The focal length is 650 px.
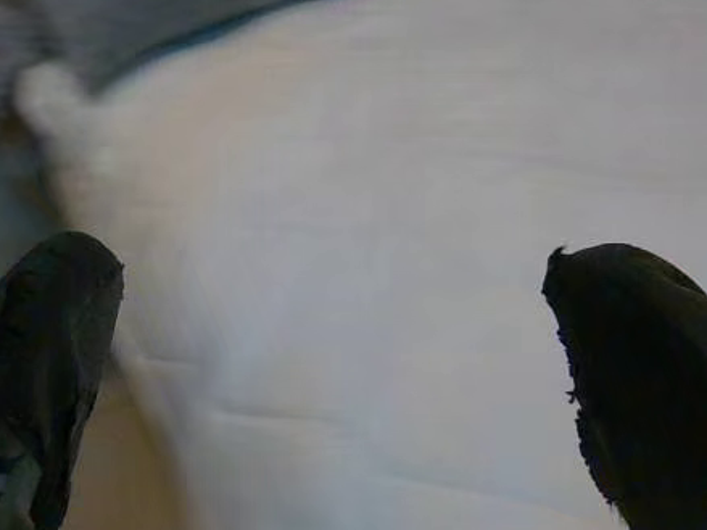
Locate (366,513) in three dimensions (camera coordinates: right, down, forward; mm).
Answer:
(5, 100, 272)

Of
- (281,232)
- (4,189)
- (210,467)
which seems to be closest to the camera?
(210,467)

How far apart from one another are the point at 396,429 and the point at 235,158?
0.267m

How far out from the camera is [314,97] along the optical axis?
0.535 meters

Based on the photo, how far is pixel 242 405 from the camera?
1.058ft

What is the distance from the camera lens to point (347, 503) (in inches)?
10.89

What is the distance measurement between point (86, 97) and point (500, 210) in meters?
0.489

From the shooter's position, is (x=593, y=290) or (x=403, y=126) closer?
(x=593, y=290)

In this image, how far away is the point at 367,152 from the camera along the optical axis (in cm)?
45.9

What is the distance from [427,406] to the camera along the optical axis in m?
0.295

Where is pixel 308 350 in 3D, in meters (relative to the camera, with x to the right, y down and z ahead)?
(-0.023, 0.043, 0.333)

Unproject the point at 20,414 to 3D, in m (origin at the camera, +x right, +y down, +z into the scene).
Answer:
(-0.034, 0.015, 0.064)

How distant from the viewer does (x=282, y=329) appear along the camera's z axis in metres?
0.347

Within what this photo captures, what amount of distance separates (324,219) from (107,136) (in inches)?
11.18

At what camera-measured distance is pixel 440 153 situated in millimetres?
440

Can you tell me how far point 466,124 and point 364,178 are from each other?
0.087m

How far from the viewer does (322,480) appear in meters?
0.286

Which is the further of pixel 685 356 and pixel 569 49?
pixel 569 49

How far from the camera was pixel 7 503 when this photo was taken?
6.3 centimetres

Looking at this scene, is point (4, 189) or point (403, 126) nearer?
point (403, 126)

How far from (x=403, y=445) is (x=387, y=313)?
0.247 feet

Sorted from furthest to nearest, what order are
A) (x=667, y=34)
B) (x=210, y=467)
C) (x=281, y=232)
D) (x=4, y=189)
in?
(x=4, y=189)
(x=667, y=34)
(x=281, y=232)
(x=210, y=467)

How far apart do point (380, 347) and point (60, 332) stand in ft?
0.837
